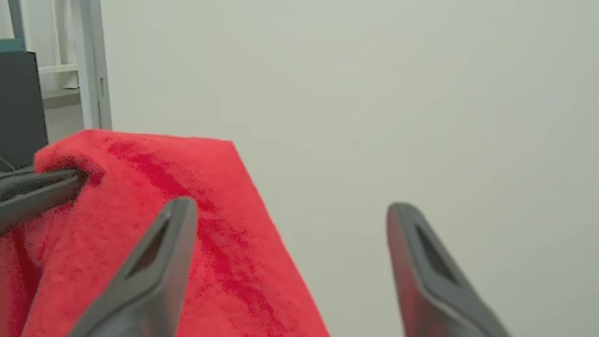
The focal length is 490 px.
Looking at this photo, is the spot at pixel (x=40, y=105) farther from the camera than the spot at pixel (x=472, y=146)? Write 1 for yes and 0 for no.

1

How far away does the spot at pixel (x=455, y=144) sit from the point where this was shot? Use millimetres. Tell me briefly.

Looks like 636 mm.

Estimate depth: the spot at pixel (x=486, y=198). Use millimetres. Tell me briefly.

Maybe 638 mm.

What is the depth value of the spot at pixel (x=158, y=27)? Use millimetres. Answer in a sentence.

The depth is 778 mm.

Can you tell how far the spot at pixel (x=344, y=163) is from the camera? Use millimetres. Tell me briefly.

709 mm.

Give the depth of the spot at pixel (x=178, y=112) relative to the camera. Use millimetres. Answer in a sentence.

It's about 809 mm away.

